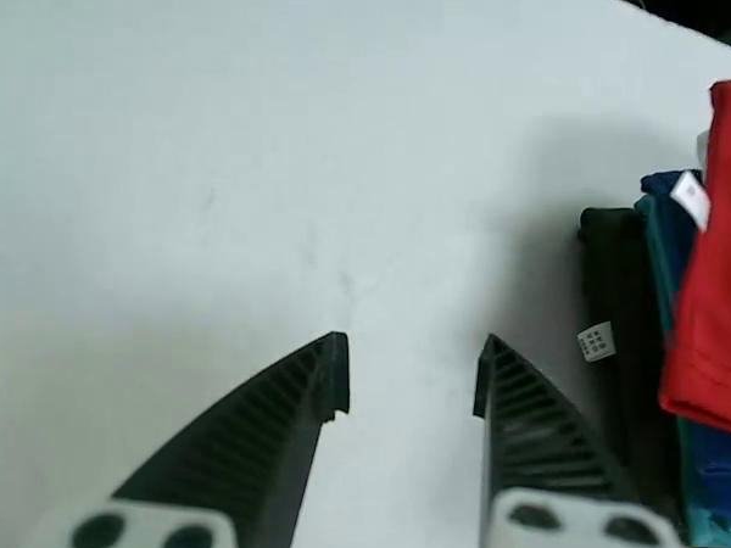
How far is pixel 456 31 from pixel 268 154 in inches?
6.38

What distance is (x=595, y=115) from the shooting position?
336 mm

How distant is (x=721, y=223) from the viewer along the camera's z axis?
0.198m

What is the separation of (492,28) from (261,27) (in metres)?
0.150

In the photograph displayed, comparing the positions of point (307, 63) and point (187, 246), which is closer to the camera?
point (187, 246)

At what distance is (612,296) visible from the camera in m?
0.241

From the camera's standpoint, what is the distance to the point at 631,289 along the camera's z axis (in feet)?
0.782

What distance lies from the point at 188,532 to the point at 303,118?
251 millimetres

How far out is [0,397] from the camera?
208mm

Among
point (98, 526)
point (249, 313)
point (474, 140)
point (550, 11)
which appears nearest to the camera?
point (98, 526)

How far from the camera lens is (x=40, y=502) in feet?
0.636

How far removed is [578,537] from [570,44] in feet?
1.198

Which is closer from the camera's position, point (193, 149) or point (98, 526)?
point (98, 526)

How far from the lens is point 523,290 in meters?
0.267

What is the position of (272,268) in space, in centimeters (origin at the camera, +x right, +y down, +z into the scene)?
(-4.2, -0.2, 25.1)

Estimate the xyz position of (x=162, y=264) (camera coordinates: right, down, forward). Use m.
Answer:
(-0.090, -0.004, 0.244)

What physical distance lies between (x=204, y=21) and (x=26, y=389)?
0.229 m

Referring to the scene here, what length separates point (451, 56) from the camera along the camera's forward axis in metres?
0.342

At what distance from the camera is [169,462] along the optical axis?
0.090 metres

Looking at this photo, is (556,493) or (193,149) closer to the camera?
(556,493)

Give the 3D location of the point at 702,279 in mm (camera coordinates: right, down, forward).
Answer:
(115, 2, 190)

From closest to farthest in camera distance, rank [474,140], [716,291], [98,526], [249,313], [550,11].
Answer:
[98,526]
[716,291]
[249,313]
[474,140]
[550,11]

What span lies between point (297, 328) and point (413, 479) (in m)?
0.077
